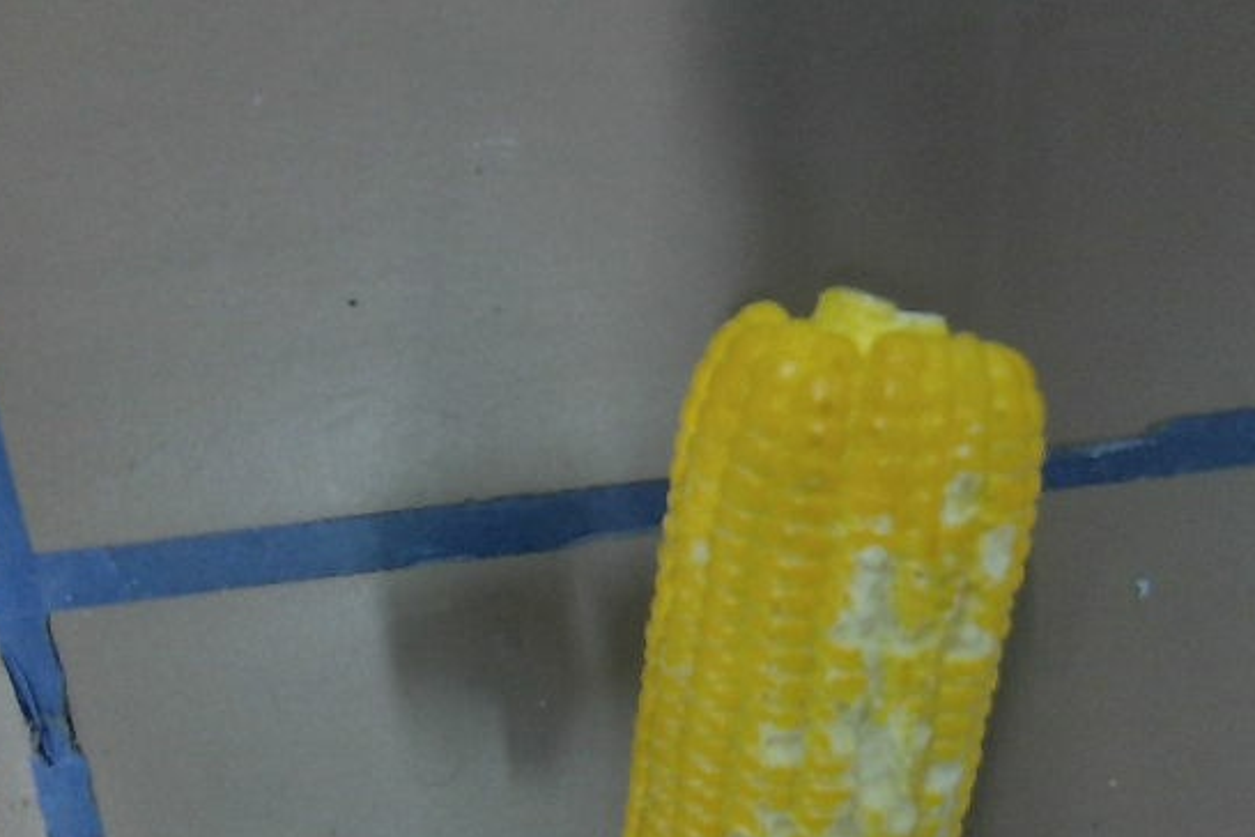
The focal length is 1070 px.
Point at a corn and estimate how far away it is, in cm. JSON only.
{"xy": [863, 442], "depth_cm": 13.3}
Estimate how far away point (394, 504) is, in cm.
18.0
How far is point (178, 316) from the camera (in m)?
0.172
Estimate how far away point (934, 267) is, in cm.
17.4
